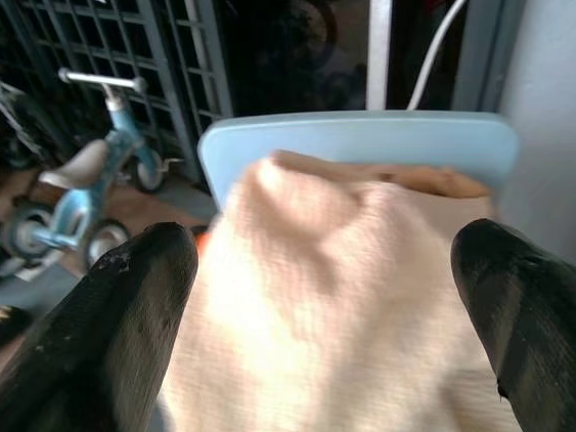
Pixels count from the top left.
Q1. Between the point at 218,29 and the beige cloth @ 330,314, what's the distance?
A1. About 101.3 centimetres

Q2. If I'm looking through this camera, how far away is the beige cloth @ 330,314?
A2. About 19.1 centimetres

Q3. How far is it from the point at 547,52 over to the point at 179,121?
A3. About 98.6 centimetres

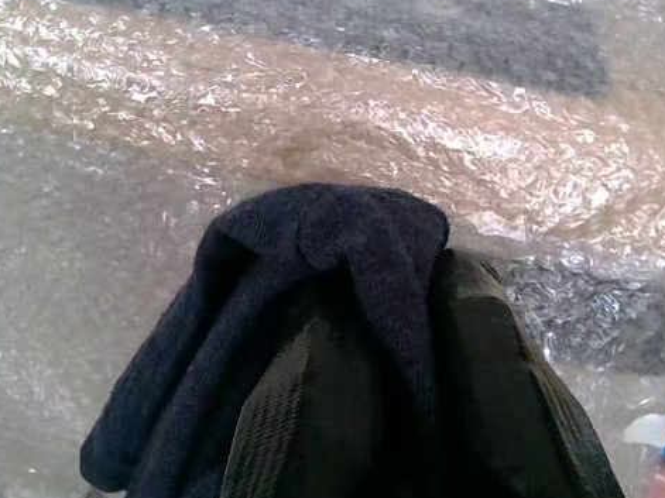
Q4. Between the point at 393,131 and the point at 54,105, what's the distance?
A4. About 14.4 centimetres

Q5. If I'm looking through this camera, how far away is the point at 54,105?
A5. About 24.4 centimetres

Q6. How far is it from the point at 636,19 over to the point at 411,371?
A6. About 24.6 centimetres

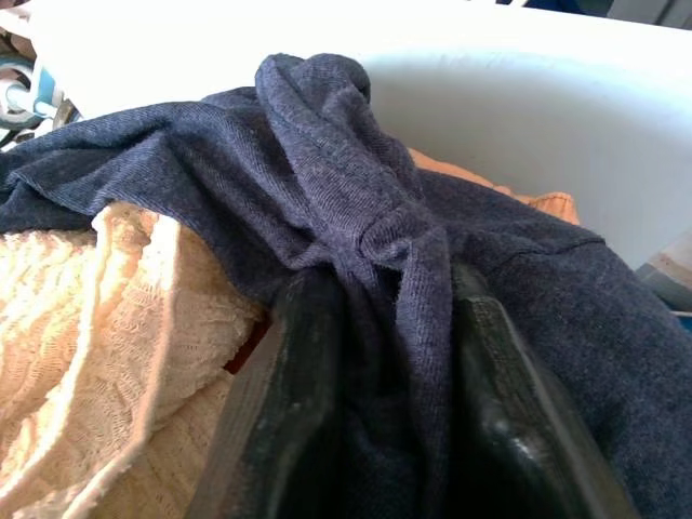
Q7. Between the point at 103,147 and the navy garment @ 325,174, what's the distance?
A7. About 7.2 centimetres

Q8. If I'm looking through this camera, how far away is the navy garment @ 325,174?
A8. About 8.4 centimetres

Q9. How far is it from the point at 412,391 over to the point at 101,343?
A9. About 5.7 centimetres

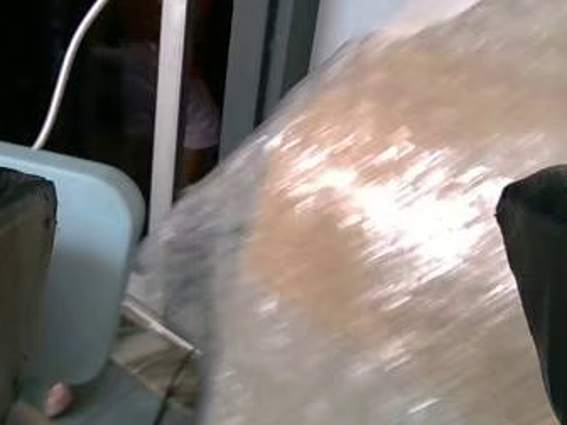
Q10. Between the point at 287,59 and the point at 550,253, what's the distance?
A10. About 69.7 centimetres

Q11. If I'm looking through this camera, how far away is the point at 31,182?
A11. About 8.9 centimetres

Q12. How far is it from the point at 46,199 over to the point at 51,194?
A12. About 0.4 centimetres

